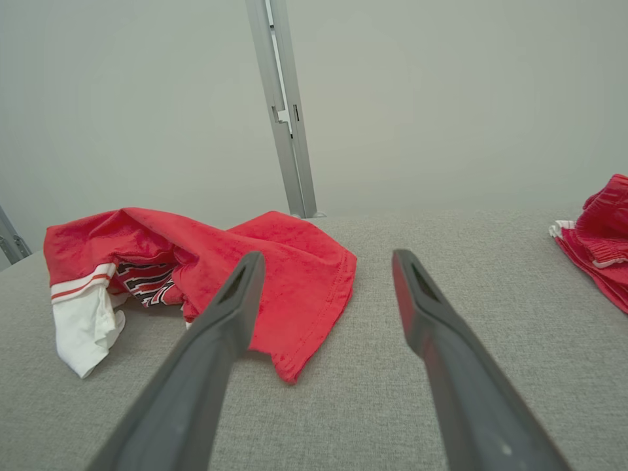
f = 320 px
The surface at column 102, row 362 is how far from the camera? (in cm) Number only.
27.8
The surface at column 78, row 213 is how far from the camera? (in cm) Number only.
95.7
The surface at column 478, row 212 is how far from the camera? (in cm) Number only.
43.0
The surface at column 89, row 79 is how far from the camera? (in cm) Number only.
75.6
The surface at column 114, row 67 is how far from the camera? (in cm) Number only.
73.2
The surface at column 294, row 312 is how far from the camera? (in cm) Number only.
27.4
How far is the surface at column 294, row 312 located from the surface at column 73, row 26? (in cm) Number only.
86.8
how far is the surface at column 478, row 212 from the surface at column 114, row 67 in real life
(in cm) Number only.
83.1
